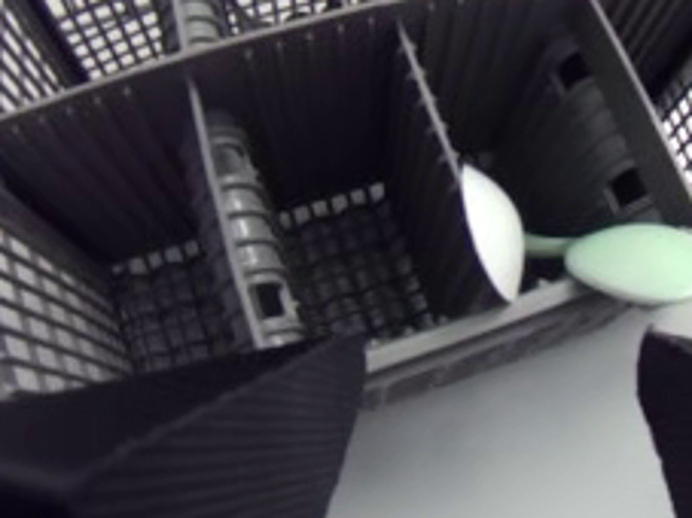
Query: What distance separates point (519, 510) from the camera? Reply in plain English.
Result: From the lens, point (519, 510) is about 227 mm away.
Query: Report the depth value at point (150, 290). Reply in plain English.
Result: The camera sees point (150, 290) at a depth of 246 mm.
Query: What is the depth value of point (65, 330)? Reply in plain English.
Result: The camera is separated from point (65, 330) by 179 mm.
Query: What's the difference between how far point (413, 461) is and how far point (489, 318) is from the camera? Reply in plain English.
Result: Subtracting the depth of point (489, 318) from that of point (413, 461) gives 107 mm.
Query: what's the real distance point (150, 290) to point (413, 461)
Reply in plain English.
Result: Taking depth into account, point (150, 290) and point (413, 461) are 110 mm apart.
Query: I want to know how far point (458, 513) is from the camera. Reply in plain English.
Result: In camera coordinates, point (458, 513) has a depth of 228 mm.
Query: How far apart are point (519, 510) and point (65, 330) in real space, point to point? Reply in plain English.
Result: Point (65, 330) lies at a distance from point (519, 510) of about 159 mm.
